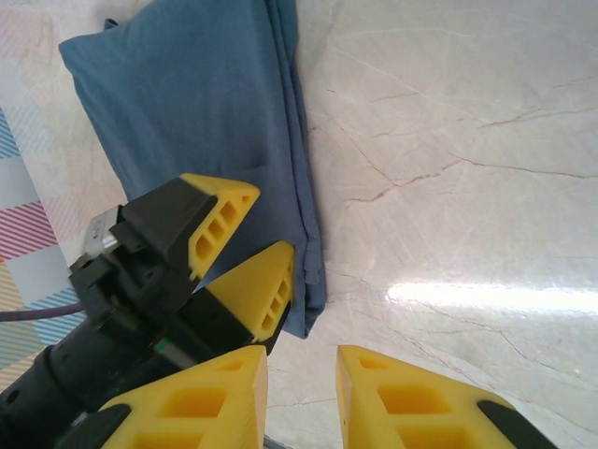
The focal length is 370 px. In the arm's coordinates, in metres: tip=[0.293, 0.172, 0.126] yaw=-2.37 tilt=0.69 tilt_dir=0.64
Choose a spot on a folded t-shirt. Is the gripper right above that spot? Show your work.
Folded t-shirt: at (186, 104)
Where the gripper would land: (454, 227)
Gap right in the picture ≈ -0.182 m
Gap up in the picture ≈ 0.053 m
Picture right, in the arm's axes = (cos(yaw), sin(yaw)) = (cos(-2.37), sin(-2.37)) = (-0.717, -0.697)
Picture up, in the arm's axes = (-sin(yaw), cos(yaw)) = (0.697, -0.717)
Move = gap right × picture right + gap up × picture up = -0.182 × (-0.717, -0.697) + 0.053 × (0.697, -0.717) = (0.167, 0.089) m
Target = tip + move = (0.293, 0.172) + (0.167, 0.089) = (0.460, 0.261) m
Length of the move = √(0.167² + 0.089²) = 0.189 m
Lined up (within 0.02 m)? 0.189 ≥ 0.02, so no
